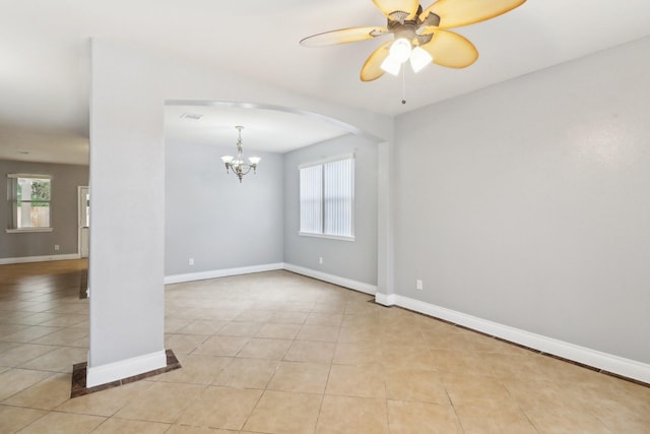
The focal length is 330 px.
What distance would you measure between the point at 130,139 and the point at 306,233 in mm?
4182

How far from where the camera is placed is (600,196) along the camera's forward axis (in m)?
2.70

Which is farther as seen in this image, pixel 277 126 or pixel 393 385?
pixel 277 126

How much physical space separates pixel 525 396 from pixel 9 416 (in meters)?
3.39

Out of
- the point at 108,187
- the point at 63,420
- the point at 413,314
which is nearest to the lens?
the point at 63,420

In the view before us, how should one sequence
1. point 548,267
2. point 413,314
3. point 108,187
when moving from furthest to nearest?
point 413,314 > point 548,267 > point 108,187

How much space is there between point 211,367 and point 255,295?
2.29m

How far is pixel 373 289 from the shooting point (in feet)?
16.5

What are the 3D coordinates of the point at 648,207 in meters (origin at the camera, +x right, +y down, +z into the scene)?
(2.44, -0.07, 2.48)

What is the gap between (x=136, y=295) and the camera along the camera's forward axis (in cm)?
259

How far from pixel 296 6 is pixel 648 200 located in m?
2.93

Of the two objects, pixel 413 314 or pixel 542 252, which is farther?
pixel 413 314

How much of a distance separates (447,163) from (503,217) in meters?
0.90

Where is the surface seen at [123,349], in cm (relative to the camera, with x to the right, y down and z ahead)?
(-156, 102, 253)

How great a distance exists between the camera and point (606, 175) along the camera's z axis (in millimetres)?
2670

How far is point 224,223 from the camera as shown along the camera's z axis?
6.43 meters

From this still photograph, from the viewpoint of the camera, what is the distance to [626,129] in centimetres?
258

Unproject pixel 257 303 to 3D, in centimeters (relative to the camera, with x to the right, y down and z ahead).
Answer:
(-94, 121, 459)

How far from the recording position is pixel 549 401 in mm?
2229

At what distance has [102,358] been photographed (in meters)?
2.44

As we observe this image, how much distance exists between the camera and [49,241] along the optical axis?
854 cm

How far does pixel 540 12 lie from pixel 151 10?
257 cm
